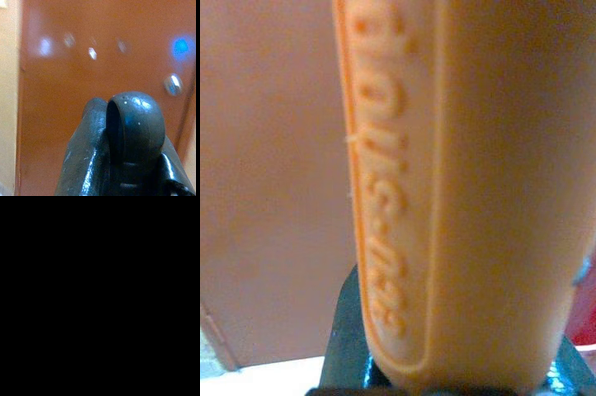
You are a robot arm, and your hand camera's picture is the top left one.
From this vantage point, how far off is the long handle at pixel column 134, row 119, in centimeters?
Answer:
The camera is 5.7 cm from the long handle at pixel column 134, row 119.
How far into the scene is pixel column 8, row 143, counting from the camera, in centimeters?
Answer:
Depth: 103.0 cm.
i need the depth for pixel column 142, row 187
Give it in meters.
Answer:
Maybe 0.061 m.
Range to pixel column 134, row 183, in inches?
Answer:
2.4 in or so.
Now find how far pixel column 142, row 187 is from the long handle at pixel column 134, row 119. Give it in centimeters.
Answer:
Somewhere around 2.7 cm.
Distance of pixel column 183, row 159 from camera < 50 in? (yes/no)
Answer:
yes
